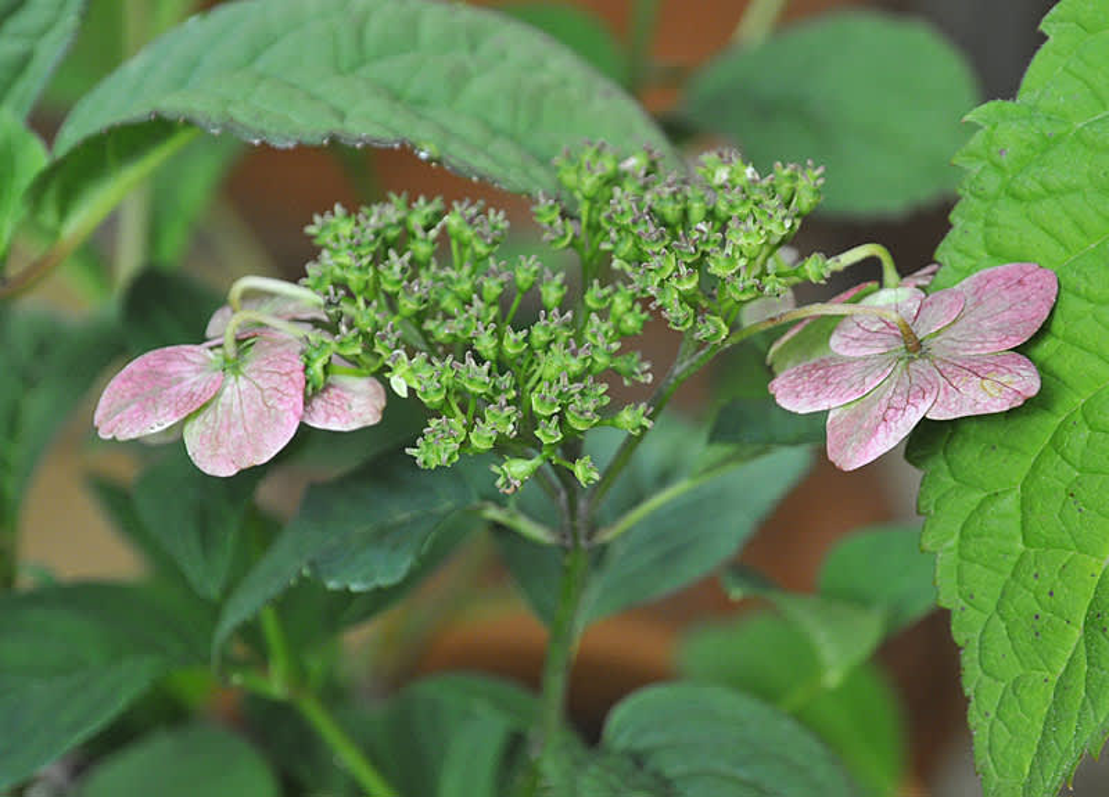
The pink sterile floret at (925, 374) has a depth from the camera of 0.166 meters.
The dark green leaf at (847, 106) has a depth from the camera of 0.306 meters.
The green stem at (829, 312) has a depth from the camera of 0.167 meters.
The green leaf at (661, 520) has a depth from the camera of 0.247 meters.
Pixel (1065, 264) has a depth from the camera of 0.165 meters.
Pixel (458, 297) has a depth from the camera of 0.173 meters.
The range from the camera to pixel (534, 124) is 0.191 meters.
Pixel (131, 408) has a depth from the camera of 0.174 meters.
